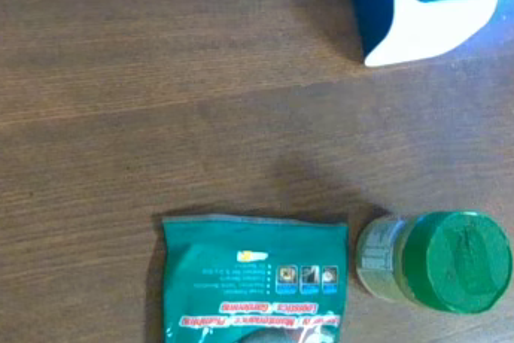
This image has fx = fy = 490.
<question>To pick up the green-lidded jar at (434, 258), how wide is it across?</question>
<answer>~0.060 meters</answer>
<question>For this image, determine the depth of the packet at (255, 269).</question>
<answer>~0.340 meters</answer>
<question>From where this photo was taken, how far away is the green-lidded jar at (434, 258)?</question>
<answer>~0.300 meters</answer>
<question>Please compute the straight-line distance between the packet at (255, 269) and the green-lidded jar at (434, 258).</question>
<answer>~0.114 meters</answer>
